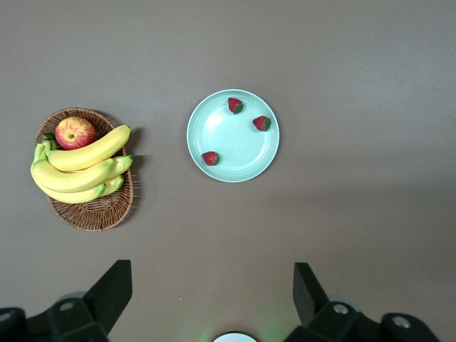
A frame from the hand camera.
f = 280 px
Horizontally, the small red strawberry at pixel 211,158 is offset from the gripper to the left.
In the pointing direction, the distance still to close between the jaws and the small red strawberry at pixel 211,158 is 0.441 meters.
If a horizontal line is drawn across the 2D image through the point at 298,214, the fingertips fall below it.
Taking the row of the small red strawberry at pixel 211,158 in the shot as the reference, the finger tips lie below it.
